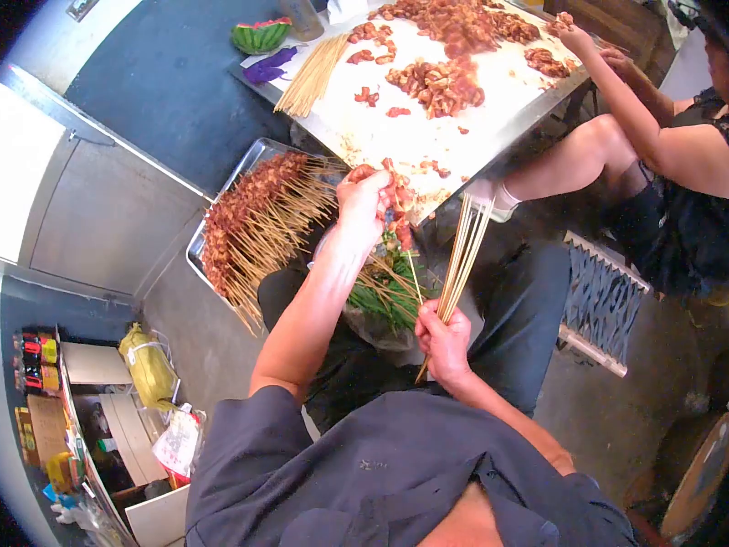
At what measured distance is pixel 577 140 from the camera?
1.239 feet

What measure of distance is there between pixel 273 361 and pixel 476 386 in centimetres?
27.1

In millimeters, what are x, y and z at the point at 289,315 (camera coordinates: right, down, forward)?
(-97, 54, 352)

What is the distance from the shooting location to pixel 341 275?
358 millimetres

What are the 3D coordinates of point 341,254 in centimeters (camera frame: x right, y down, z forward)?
(-3.0, -2.4, 35.3)

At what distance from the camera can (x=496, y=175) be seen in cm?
62.8

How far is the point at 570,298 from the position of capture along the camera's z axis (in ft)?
1.644

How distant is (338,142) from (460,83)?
246 millimetres

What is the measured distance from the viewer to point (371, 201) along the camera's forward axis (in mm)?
347

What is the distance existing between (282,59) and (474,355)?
0.839 metres

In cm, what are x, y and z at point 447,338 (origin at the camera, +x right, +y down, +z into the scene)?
(11.2, 8.9, 36.2)

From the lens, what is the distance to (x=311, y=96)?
500 millimetres

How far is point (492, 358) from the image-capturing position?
0.405m

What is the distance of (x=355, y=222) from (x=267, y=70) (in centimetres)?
58.0

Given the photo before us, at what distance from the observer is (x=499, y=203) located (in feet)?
2.208

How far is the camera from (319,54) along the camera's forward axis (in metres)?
0.527

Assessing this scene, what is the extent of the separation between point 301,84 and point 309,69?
58 millimetres

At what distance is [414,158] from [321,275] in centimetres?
23.5
